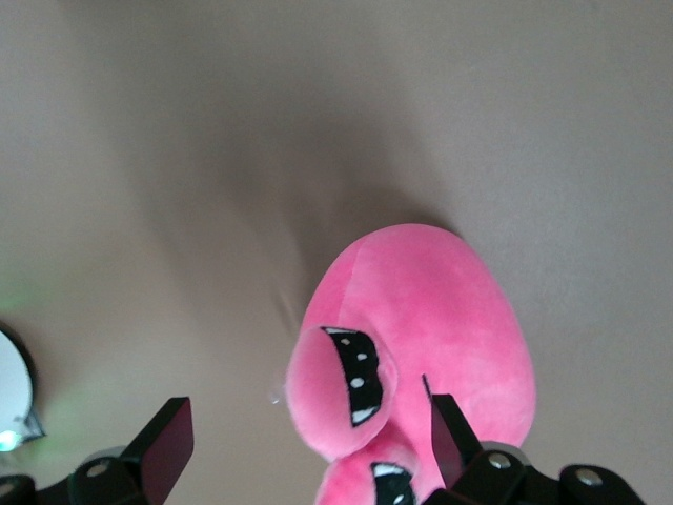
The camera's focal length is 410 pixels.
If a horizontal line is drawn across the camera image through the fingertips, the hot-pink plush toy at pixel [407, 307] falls above it.
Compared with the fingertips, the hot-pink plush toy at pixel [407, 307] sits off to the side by 2 inches right.
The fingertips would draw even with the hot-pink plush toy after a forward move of 3 inches.
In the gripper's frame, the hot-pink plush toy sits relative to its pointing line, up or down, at 1 inch up.
